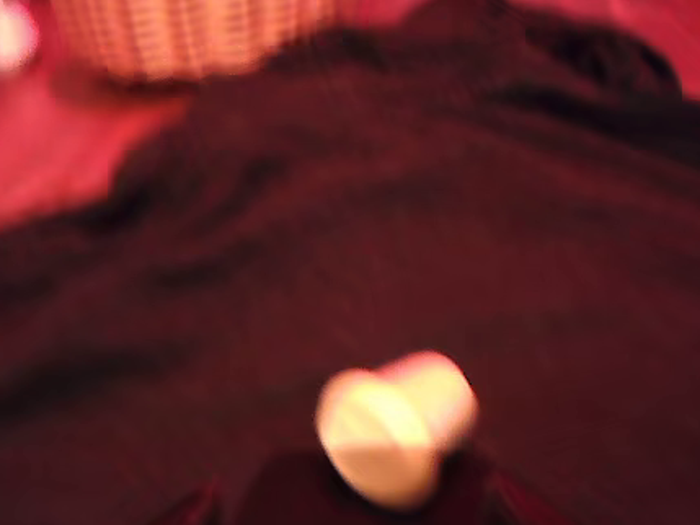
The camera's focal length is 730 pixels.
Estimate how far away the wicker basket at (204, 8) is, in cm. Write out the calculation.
Real size ≈ 20.1 cm
Opposite edges: (54, 10), (353, 10)
Size in the image = 353 - 54 = 299 px
Distance = focal length · real size / size in the image = 730 · 20.1 / 299 = 49.1 cm
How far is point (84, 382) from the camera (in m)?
0.262
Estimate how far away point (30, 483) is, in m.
0.237
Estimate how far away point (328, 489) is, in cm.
22.2
